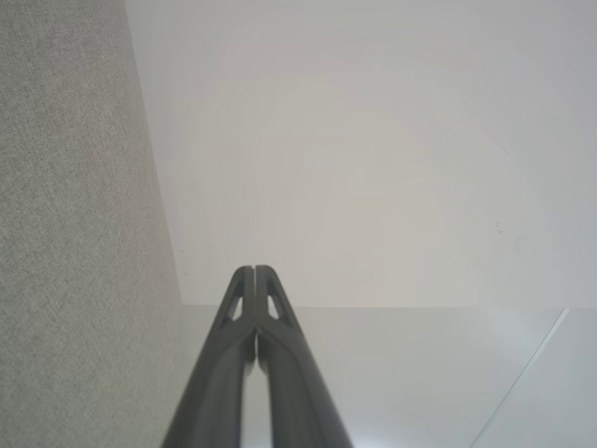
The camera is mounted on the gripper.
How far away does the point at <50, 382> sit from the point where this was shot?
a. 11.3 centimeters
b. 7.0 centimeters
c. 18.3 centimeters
c. 18.3 centimeters
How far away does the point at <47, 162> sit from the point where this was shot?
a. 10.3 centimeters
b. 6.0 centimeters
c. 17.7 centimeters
c. 17.7 centimeters
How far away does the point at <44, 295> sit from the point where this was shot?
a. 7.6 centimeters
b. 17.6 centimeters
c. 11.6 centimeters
b. 17.6 centimeters
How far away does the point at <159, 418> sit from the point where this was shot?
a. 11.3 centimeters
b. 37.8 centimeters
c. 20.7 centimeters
b. 37.8 centimeters
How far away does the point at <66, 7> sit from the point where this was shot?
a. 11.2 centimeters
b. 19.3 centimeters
b. 19.3 centimeters
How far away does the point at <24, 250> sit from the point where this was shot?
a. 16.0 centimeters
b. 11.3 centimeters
a. 16.0 centimeters
